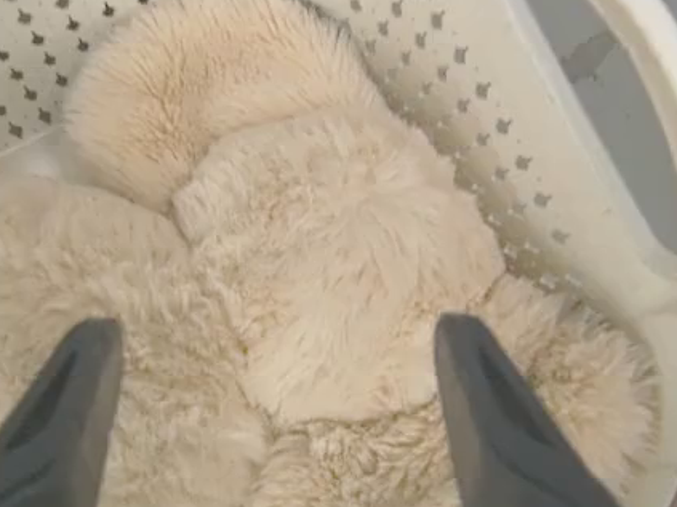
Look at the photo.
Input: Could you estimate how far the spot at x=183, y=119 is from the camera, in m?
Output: about 0.245 metres
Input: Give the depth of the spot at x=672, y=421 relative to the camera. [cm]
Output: about 19.7 centimetres
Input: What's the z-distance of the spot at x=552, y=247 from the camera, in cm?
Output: about 23.7 centimetres
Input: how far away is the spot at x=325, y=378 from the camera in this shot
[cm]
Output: about 21.3 centimetres
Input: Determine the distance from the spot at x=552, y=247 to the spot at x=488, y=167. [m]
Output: about 0.034 metres
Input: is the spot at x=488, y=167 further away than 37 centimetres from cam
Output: no
